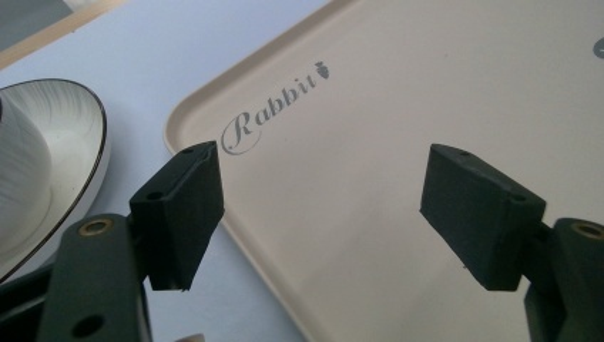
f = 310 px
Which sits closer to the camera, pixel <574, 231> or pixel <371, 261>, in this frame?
Pixel <574, 231>.
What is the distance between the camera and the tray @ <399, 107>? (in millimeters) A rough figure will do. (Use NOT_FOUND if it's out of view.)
About 207 millimeters.
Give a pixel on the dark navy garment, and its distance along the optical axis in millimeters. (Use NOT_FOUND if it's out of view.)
NOT_FOUND
